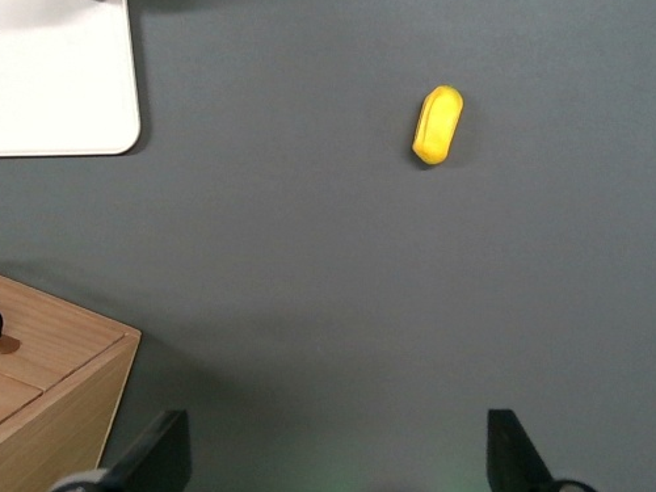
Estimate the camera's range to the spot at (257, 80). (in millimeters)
It's roughly 568 millimeters from the lens.
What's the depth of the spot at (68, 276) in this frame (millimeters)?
640 millimeters or so.
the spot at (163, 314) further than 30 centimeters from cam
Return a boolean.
true
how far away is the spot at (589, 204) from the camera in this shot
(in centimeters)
Around 56.3 centimeters.
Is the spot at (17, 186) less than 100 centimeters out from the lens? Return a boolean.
true
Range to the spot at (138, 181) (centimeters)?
It's roughly 60.5 centimeters from the lens.
